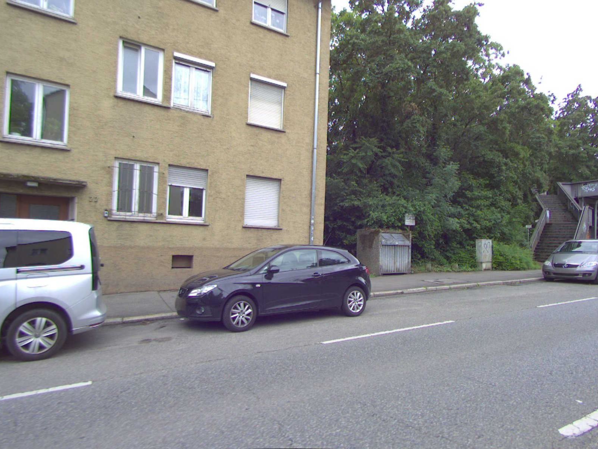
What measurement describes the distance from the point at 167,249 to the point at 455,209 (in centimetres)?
1344

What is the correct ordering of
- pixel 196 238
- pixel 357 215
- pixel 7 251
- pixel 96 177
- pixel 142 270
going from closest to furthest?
pixel 7 251
pixel 96 177
pixel 142 270
pixel 196 238
pixel 357 215

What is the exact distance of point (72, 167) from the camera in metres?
8.33

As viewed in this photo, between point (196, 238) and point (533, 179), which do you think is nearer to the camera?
point (196, 238)

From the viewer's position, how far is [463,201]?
18.1 metres

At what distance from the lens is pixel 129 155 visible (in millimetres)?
8993

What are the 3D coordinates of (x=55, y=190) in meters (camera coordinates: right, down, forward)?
(-5.46, -0.74, 8.15)

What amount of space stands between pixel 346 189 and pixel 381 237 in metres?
2.79

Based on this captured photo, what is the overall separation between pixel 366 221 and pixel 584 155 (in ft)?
96.8

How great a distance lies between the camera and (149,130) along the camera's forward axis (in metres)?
9.23

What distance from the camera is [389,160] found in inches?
695

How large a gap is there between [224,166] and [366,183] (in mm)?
8870

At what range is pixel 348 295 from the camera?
7.44 metres

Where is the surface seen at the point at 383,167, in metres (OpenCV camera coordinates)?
(3.70, -2.40, 16.24)

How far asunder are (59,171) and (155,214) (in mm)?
2254

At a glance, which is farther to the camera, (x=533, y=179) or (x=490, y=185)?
(x=533, y=179)

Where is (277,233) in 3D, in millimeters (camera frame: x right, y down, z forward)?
(-675, 256, 11162)

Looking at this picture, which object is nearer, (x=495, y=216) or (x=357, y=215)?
(x=357, y=215)

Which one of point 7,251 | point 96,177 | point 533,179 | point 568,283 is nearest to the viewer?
point 7,251

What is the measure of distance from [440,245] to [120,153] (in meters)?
14.3

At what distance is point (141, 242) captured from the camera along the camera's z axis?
9.11 m

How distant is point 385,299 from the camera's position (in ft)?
29.9

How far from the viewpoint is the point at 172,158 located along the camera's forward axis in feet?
31.3
